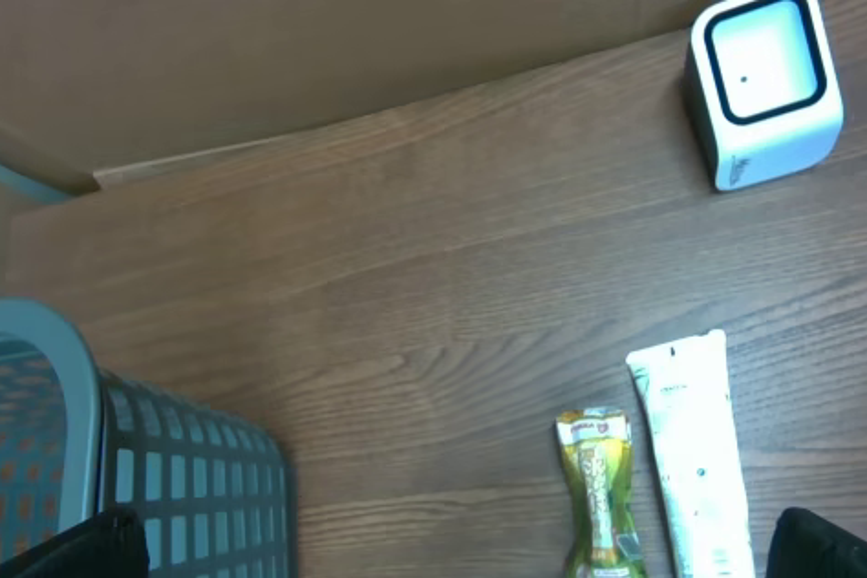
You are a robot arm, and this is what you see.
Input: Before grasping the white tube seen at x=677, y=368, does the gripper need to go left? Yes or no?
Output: No.
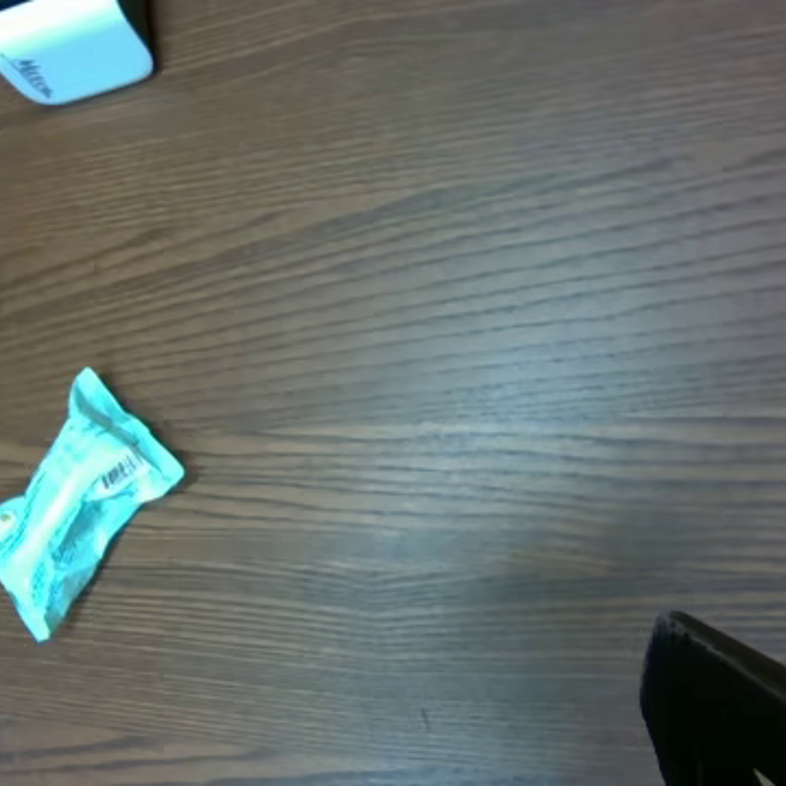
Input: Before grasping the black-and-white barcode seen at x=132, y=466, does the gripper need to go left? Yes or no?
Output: Yes.
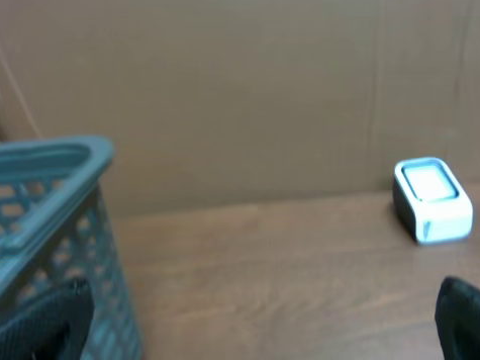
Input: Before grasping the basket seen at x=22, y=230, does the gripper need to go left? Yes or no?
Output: Yes.
